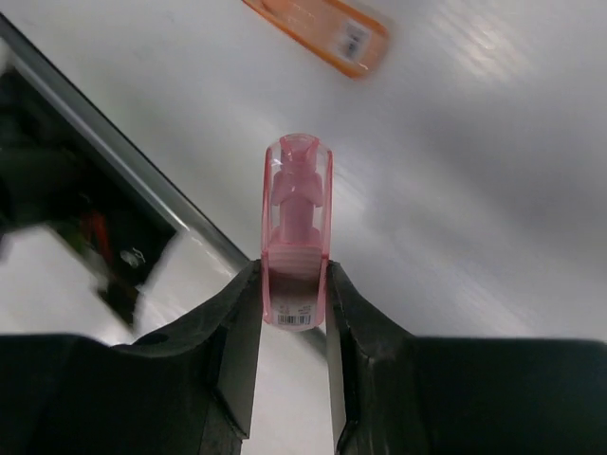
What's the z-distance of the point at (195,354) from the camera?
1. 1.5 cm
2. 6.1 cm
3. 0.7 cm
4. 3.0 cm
2.
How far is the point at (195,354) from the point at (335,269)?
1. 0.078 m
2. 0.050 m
1.
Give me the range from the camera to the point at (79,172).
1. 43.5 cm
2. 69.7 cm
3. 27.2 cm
3.
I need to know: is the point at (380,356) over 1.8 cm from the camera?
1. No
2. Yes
2.
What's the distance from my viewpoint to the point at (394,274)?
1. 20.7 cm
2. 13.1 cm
1.
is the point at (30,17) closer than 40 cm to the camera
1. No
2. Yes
2.
